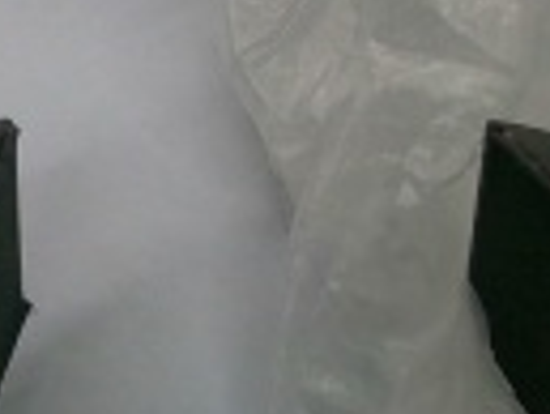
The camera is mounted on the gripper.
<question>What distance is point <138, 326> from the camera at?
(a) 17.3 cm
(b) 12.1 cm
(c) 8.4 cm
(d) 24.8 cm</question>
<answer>(b)</answer>
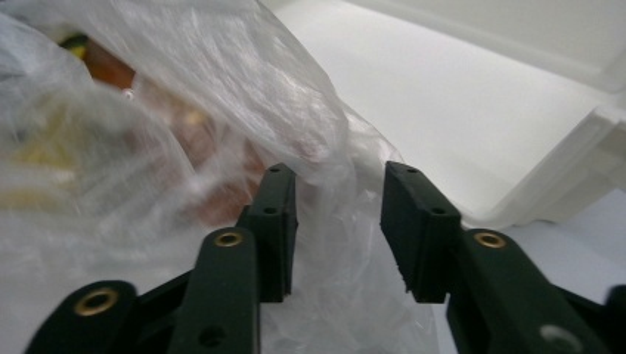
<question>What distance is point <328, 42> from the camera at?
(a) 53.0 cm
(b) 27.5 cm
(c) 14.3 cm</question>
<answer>(b)</answer>
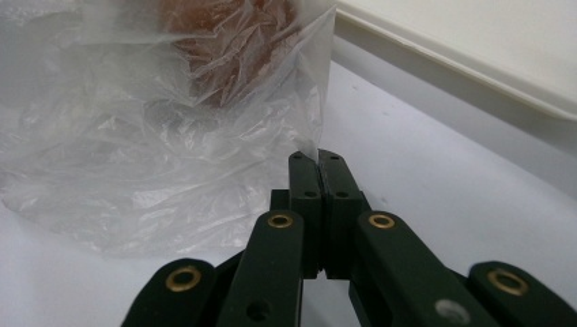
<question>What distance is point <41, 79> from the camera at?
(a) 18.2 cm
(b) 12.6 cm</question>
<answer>(a)</answer>
